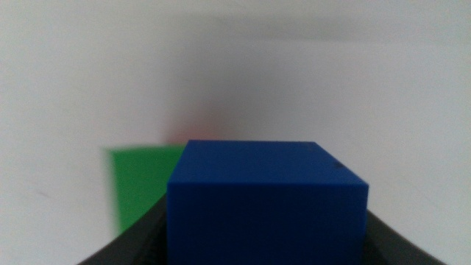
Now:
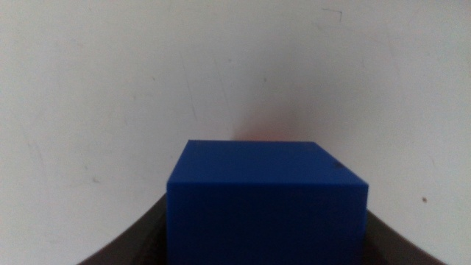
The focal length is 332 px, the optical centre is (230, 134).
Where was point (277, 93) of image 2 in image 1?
[198, 92]
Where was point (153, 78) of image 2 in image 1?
[78, 90]
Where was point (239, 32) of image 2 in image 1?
[156, 39]
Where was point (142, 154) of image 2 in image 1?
[74, 163]
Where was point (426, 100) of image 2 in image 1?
[338, 84]
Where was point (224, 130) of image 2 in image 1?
[151, 132]
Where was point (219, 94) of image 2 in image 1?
[143, 99]
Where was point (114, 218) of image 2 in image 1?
[54, 226]
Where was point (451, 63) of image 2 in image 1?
[358, 47]
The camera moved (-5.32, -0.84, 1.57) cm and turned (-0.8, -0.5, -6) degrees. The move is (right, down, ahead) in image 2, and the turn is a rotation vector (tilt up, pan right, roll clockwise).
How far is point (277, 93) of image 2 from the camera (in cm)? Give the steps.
Match in image 1: (198, 92)
Lens distortion: small
Without the rotation = (198, 92) rotated by (0.8, 0.5, 6) degrees = (206, 84)
Disparity in x = 206 - 277 = -71 px
Pixels from centre = 206 - 230 = -24 px
Depth = (focal length * move right - pixels from centre * move ahead) / disparity = (332 * (-5.32) - (-24) * 1.57) / (-71) = (-1766.24 - (-37.68)) / (-71) = -1728.56 / (-71) = 24.3 cm
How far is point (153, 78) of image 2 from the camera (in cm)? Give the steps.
Match in image 1: (78, 90)
Lens distortion: small
Without the rotation = (78, 90) rotated by (0.8, 0.5, 6) degrees = (87, 70)
Disparity in x = 87 - 153 = -66 px
Pixels from centre = 87 - 230 = -143 px
Depth = (focal length * move right - pixels from centre * move ahead) / disparity = (332 * (-5.32) - (-143) * 1.57) / (-66) = (-1766.24 - (-224.51)) / (-66) = -1541.73 / (-66) = 23.4 cm
